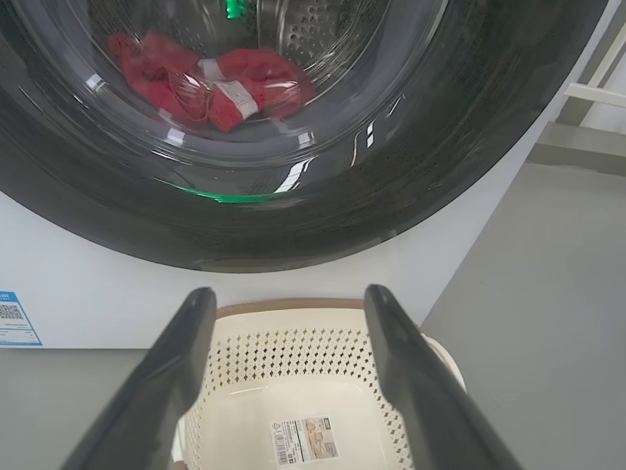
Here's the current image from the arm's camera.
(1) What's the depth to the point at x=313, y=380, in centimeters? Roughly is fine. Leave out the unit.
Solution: 52
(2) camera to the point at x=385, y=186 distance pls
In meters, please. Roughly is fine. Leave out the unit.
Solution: 0.35
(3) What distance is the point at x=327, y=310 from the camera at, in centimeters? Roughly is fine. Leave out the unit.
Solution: 46
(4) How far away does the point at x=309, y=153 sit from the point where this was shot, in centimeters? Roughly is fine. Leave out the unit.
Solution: 36
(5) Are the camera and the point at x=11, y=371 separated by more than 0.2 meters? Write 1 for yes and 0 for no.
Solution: 1
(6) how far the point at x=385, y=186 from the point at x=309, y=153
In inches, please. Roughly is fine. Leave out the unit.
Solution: 3
